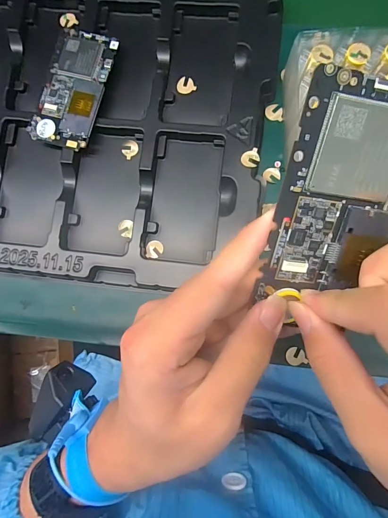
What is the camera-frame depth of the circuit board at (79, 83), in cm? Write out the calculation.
Edges: (91, 33), (54, 145)
Real span across the view ≈ 12.6 cm
Apparent span = √((91 − 54)² + (145 − 33)²) = 118 px
Focal length ≈ 340 px
Depth = focal length × real span / apparent span = 340 × 12.6 / 118 = 36.3 cm
